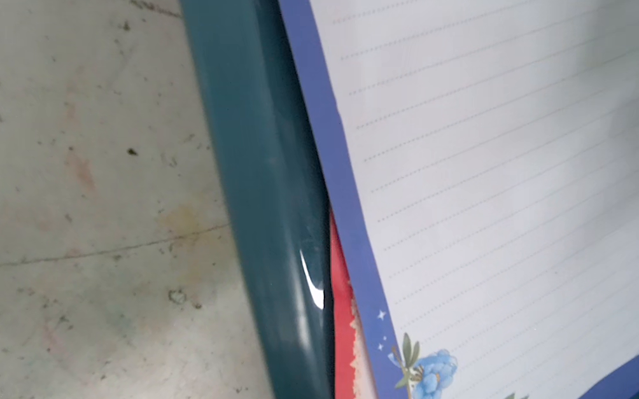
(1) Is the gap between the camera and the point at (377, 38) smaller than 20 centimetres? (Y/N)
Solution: Y
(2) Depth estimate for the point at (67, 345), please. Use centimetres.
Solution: 11.1 centimetres
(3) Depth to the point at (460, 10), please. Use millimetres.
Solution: 137 millimetres
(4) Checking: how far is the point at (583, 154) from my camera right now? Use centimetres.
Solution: 16.7 centimetres
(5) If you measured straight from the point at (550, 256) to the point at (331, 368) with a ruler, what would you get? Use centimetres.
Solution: 9.6 centimetres
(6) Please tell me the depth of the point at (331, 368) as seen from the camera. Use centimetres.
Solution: 13.5 centimetres
